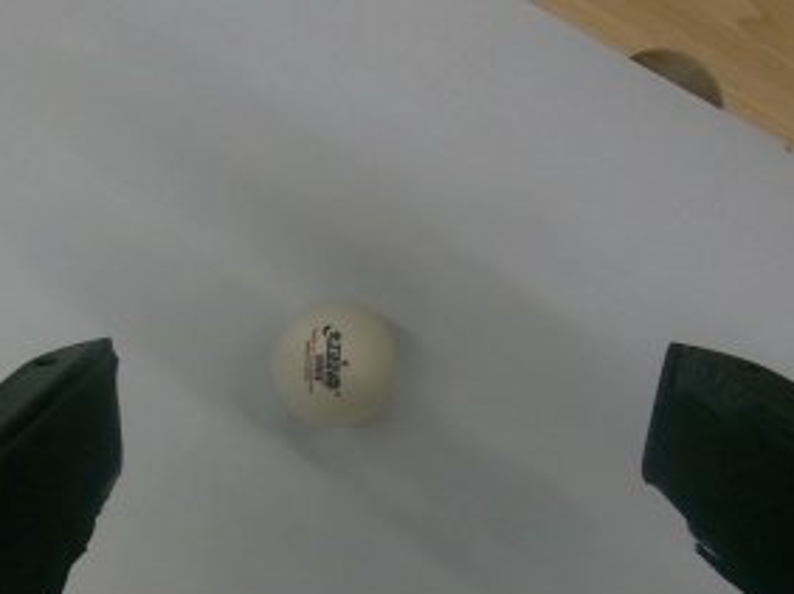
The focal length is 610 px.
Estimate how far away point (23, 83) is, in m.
0.242
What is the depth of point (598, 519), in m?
0.210
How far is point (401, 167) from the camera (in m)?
0.241
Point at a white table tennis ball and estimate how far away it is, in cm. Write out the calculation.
Position in the image: (336, 361)
Edges: (274, 364), (395, 364)
Size in pixels = 395 - 274 = 121 px
Physical size ≈ 3.7 cm
Distance = focal length · physical size / size in pixels = 610 · 3.7 / 121 = 18.7 cm
